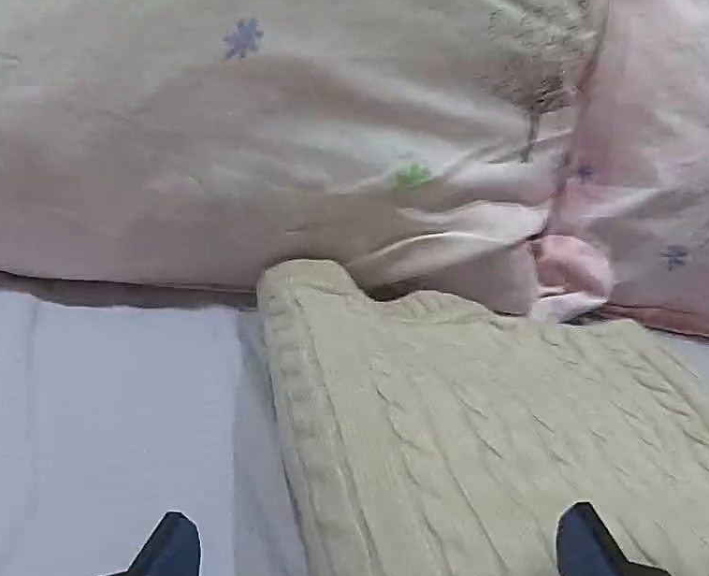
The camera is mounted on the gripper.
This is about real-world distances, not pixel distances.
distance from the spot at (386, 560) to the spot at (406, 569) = 6 mm
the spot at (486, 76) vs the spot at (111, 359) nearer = the spot at (111, 359)
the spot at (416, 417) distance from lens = 205 mm
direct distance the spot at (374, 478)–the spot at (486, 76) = 234 mm
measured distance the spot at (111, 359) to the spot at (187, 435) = 53 mm
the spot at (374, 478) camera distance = 175 mm
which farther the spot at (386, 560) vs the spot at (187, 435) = the spot at (187, 435)
